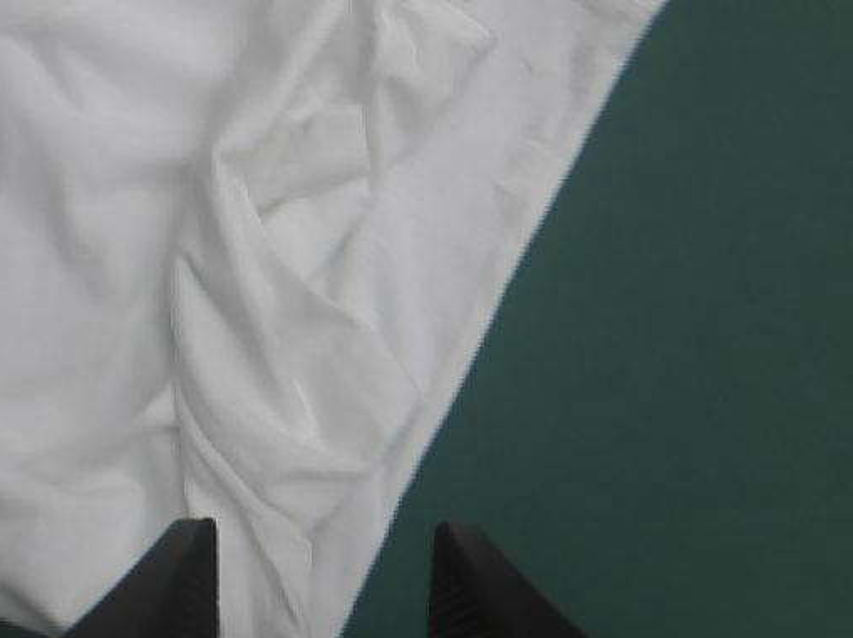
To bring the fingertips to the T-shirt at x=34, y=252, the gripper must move 10.2 centimetres left, 0.6 centimetres up and 18.8 centimetres forward.
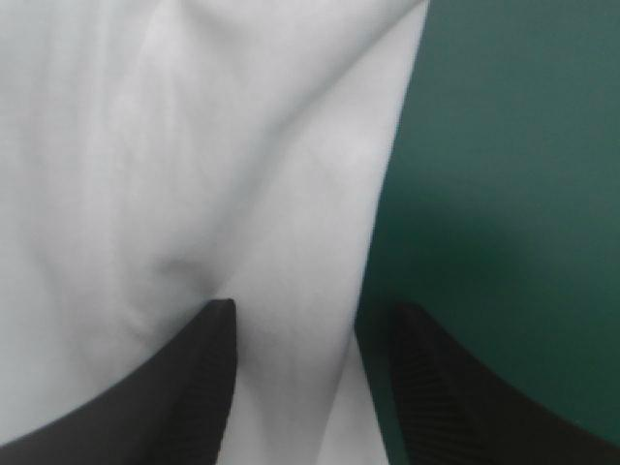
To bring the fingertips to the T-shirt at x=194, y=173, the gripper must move 3.0 centimetres left, 3.9 centimetres up and 1.3 centimetres forward.
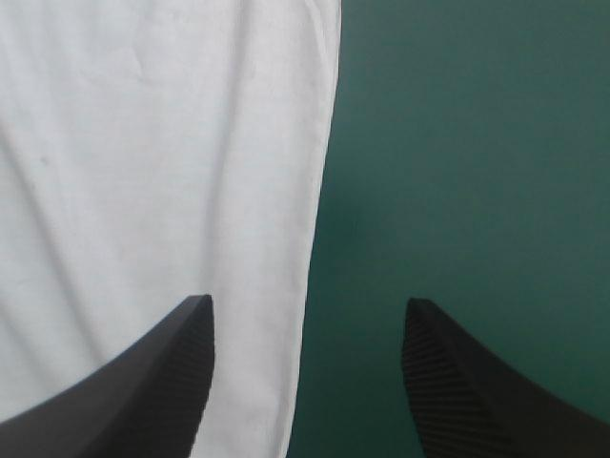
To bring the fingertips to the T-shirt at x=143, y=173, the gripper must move 8.7 centimetres left, 0.1 centimetres up and 13.9 centimetres forward.
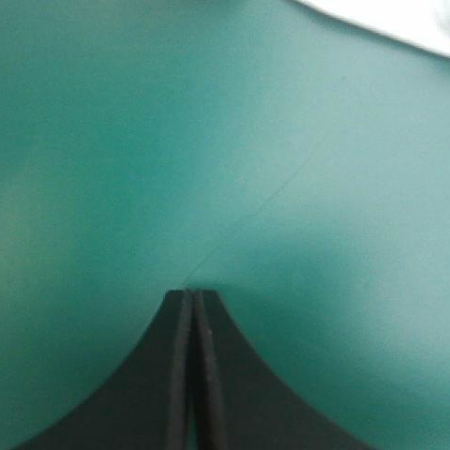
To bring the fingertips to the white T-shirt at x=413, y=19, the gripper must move 5.3 centimetres right, 7.5 centimetres up and 1.8 centimetres forward.
